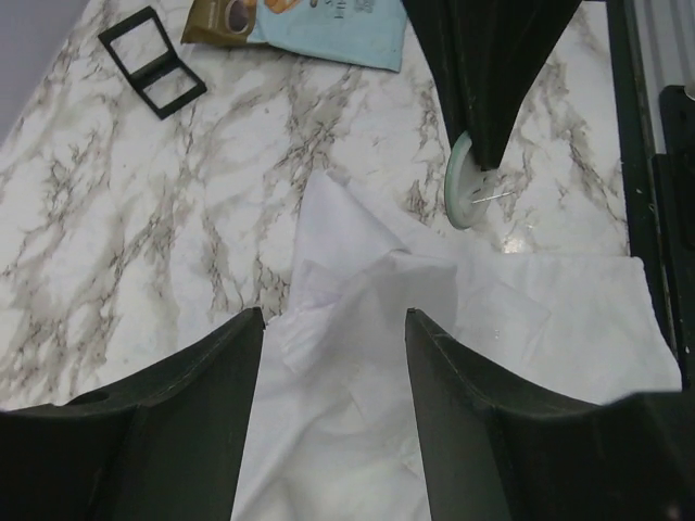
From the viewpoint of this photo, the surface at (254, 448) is 28.0cm away.
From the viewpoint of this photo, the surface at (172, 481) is 7.6cm away.
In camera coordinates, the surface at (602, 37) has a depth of 50.7cm.
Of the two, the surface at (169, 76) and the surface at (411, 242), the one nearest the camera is the surface at (411, 242).
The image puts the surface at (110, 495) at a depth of 6.1cm.
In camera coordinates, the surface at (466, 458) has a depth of 7.3cm.
